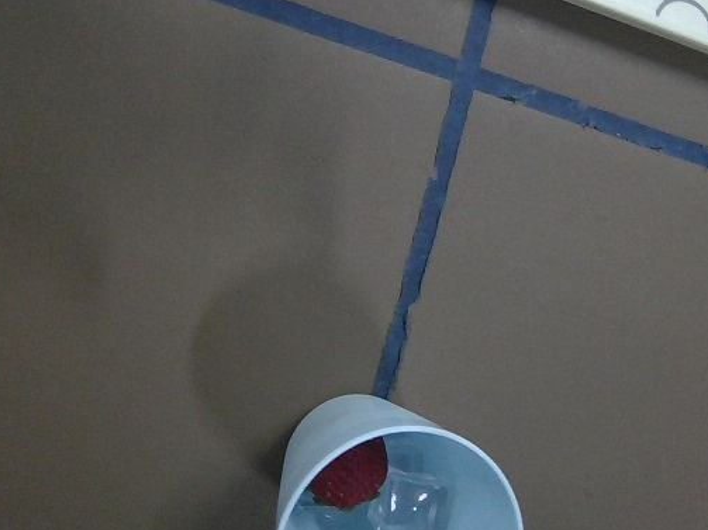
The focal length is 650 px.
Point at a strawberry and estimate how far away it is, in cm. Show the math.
Location: (351, 481)
Edges: (315, 496), (388, 460)
Size in pixels = √((388 − 315)² + (496 − 460)²) = 81 px
Actual size ≈ 3.1 cm
Distance = focal length × actual size / size in pixels = 650 × 3.1 / 81 = 24.9 cm
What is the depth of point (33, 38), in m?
0.24
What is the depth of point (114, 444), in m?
0.26
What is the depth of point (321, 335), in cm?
27.1
